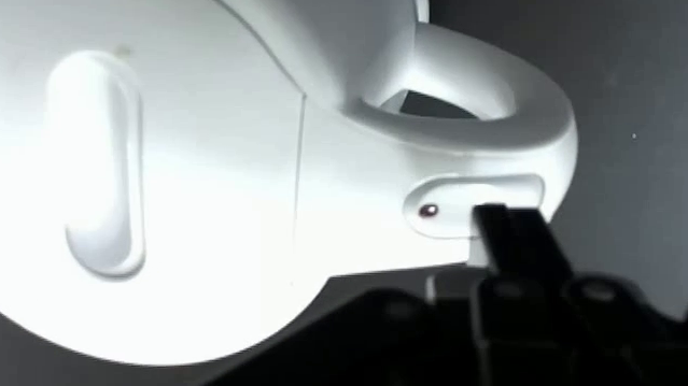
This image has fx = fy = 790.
Point (421, 180) has a depth from the camera of 189 millimeters.
Looking through the camera, point (47, 227) is about 206 millimeters away.
Point (218, 199) is at a depth of 194 millimeters.
As far as I can tell, the kettle seen at (202, 190) is 194 millimeters from the camera.
The distance from point (543, 45) to the kettle seen at (202, 190) is 202 millimeters.
